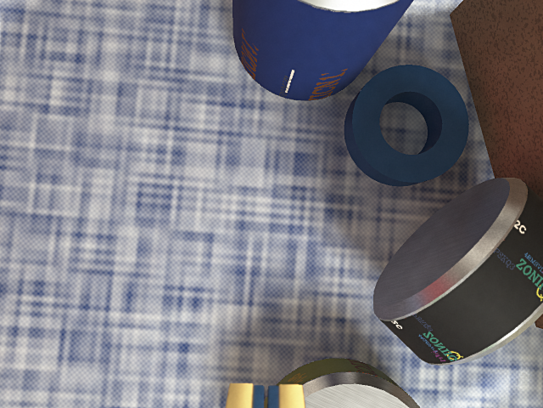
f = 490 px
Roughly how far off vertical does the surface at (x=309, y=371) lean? 0 degrees
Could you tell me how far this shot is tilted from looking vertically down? 6 degrees
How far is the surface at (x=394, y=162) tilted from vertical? 90 degrees
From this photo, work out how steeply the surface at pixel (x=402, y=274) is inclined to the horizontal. 90 degrees
